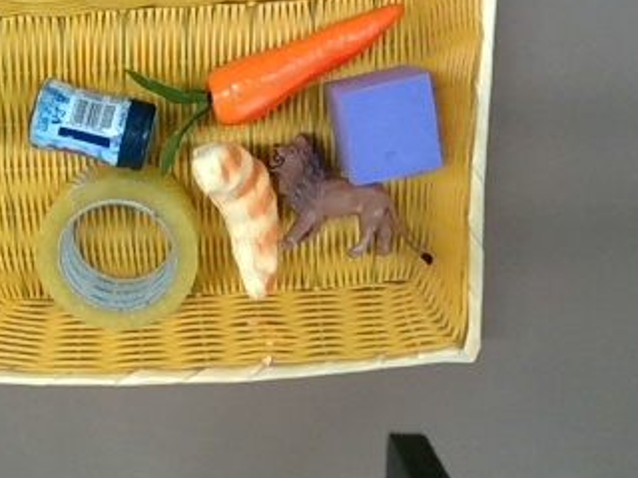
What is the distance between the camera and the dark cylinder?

0.484 m.

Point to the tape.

(x=116, y=249)

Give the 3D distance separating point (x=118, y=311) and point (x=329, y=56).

Looks like 0.225 m.

